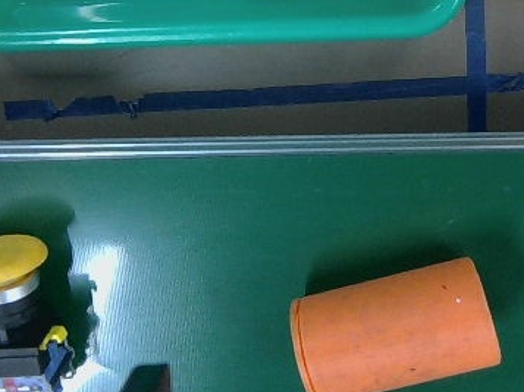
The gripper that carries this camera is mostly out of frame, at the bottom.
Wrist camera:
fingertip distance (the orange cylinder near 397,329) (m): 0.12
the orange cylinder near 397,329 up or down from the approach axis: down
